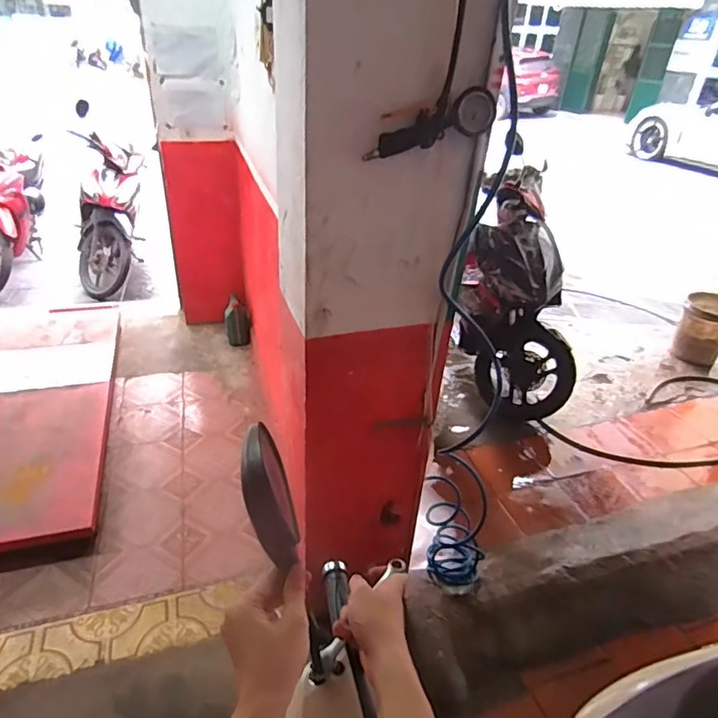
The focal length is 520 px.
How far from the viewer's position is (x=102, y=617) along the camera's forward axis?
63.11 inches

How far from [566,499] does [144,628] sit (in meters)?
1.76

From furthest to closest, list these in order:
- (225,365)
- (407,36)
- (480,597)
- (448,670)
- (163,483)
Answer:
(225,365) → (163,483) → (480,597) → (448,670) → (407,36)

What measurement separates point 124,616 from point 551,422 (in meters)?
2.17

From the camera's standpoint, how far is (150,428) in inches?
94.34

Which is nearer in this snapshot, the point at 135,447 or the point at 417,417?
the point at 417,417

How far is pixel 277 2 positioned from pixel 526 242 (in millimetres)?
1699

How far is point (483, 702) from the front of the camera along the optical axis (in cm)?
149.4

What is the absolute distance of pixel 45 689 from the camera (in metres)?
1.41

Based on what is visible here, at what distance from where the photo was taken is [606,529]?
2073 millimetres

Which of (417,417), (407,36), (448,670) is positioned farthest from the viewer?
(448,670)

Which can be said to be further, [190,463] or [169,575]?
[190,463]

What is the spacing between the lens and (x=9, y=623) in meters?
1.57

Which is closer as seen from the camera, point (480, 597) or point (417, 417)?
point (417, 417)

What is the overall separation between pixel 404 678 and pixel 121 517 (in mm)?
1812

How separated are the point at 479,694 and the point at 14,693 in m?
1.32

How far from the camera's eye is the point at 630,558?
1.91 metres

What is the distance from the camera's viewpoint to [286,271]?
1.16 m

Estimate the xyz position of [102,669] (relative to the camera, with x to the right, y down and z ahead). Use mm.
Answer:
(-749, 909, 1466)

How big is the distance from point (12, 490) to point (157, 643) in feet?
2.84

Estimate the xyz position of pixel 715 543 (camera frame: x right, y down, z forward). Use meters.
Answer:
(1.320, 0.686, 1.945)

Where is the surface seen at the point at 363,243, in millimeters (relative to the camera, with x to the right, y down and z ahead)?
(8, -221, 1029)

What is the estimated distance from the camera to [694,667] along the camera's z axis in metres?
0.88
